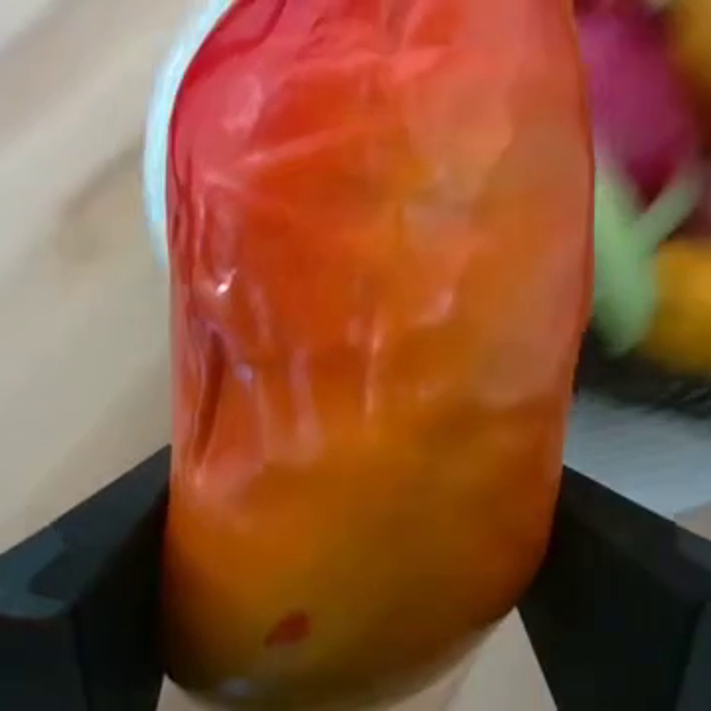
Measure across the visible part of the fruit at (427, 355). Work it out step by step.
True size ~ 4.7 cm
Opposite edges: (172, 355), (577, 355)
Size in the image = 577 - 172 = 405 px
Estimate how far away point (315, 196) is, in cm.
6.7
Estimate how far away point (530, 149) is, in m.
0.068
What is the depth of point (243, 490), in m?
0.068
